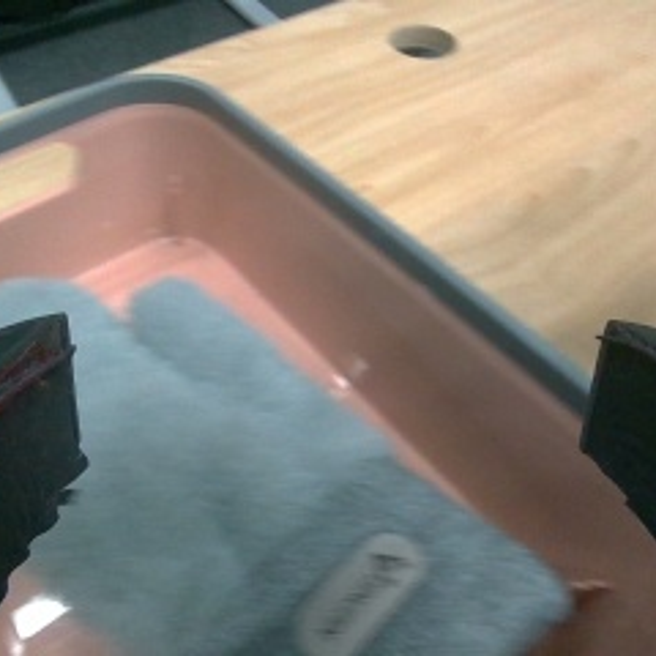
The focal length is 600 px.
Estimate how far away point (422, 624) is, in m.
0.137
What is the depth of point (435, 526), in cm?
15.6
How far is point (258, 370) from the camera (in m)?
0.200
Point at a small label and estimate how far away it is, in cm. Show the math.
Position in the image: (351, 608)
Opposite edges: (334, 572), (385, 622)
Size in pixels = √((385 − 334)² + (622 − 572)²) = 71 px
Real size ≈ 1.7 cm
Distance from the camera = focal length × real size / size in pixels = 600 × 1.7 / 71 = 14.4 cm
